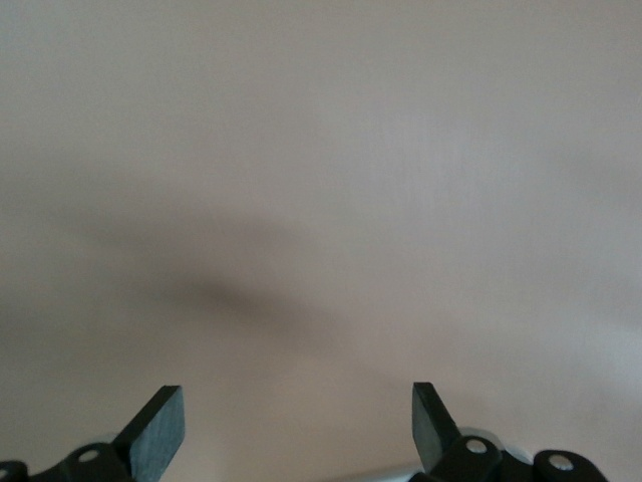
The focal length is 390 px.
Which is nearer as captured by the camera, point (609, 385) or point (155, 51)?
point (155, 51)

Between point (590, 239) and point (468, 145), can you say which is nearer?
point (468, 145)

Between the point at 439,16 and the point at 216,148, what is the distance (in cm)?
19.1

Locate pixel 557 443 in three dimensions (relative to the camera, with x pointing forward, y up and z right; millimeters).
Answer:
(357, -183, 216)

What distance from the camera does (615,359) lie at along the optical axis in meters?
0.346

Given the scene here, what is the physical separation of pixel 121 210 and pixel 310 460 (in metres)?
0.263

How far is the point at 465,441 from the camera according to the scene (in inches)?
4.21

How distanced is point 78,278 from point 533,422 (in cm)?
40.7

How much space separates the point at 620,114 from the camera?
0.307 meters

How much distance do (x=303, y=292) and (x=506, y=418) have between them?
8.62 inches

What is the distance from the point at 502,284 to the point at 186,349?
0.877 feet

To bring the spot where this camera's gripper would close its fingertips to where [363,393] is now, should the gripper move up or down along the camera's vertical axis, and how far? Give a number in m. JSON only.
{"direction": "down", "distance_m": 0.065}

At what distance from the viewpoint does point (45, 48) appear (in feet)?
0.879

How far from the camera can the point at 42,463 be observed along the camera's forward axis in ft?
1.060

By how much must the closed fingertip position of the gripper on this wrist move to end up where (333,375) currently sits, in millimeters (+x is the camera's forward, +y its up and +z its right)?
(165, -48, 18)

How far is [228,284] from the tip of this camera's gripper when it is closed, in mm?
161

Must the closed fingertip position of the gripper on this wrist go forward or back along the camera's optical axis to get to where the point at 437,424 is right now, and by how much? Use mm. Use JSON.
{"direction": "back", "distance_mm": 47}

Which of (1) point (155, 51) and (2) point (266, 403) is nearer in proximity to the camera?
(1) point (155, 51)

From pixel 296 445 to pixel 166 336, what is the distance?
0.147 meters

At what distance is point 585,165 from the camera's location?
12.29 inches

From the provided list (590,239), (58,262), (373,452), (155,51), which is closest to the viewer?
(155,51)

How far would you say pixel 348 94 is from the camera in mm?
289

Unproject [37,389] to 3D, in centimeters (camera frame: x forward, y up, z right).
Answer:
(31.2, -11.6, -23.2)

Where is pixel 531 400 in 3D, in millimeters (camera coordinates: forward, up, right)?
(347, -139, 186)

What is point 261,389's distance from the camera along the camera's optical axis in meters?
0.326

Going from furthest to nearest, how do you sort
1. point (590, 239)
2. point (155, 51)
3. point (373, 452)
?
point (373, 452)
point (590, 239)
point (155, 51)

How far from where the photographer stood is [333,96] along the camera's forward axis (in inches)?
11.35
